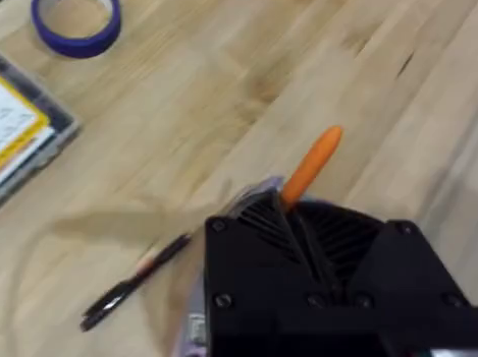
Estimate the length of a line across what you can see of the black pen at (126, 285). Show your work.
True span: about 13.0 cm
Opposite edges: (80, 327), (186, 234)
Span in pixels = sqrt((186 - 80)^2 + (327 - 234)^2) = 141 px
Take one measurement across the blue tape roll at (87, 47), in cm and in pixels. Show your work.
True span: about 9.2 cm
Opposite edges: (34, 24), (120, 24)
Span in pixels = 120 - 34 = 86 px
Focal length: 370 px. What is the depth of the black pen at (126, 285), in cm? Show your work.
Distance from the camera = focal length * true span / span in pixels = 370 * 13.0 / 141 = 34.1 cm
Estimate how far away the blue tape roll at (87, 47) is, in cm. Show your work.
Distance from the camera = focal length * true span / span in pixels = 370 * 9.2 / 86 = 39.6 cm
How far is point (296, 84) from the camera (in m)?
0.455
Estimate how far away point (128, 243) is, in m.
0.375
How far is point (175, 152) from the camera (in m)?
0.409
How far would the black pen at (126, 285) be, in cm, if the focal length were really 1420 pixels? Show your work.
Distance from the camera = focal length * true span / span in pixels = 1420 * 13.0 / 141 = 130.9 cm
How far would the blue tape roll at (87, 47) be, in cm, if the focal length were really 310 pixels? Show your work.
Distance from the camera = focal length * true span / span in pixels = 310 * 9.2 / 86 = 33.2 cm
